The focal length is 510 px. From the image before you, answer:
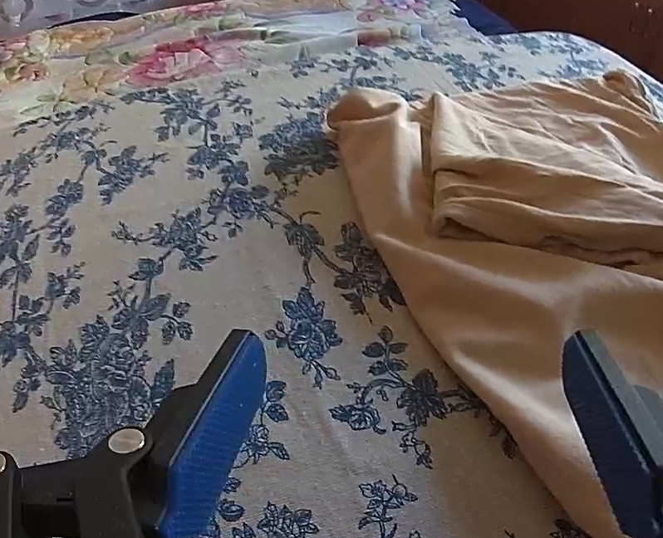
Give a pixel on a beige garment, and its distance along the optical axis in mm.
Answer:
[626,237], 209 mm

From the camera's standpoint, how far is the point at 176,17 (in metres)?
1.157

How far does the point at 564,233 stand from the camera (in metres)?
0.217

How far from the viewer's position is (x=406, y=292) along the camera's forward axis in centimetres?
23.0

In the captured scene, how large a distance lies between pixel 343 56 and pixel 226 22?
2.885ft

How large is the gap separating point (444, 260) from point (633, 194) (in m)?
0.101

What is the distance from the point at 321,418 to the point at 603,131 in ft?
0.882

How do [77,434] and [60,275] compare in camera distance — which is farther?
[60,275]

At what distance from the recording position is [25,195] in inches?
10.95

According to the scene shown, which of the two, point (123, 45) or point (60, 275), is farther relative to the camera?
point (123, 45)

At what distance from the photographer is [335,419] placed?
0.191m

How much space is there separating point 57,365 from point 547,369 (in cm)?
20.8

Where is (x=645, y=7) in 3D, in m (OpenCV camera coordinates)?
(0.909, -0.764, 1.158)

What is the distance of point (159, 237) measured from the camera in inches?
10.06

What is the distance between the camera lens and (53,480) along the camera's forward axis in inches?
2.88

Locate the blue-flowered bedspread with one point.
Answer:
(111, 237)

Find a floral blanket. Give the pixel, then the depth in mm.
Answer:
[194,46], 1043 mm

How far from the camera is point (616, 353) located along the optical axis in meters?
0.192

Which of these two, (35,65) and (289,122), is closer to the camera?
(289,122)

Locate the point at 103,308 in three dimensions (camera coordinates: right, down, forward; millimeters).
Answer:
(-108, 20, 225)
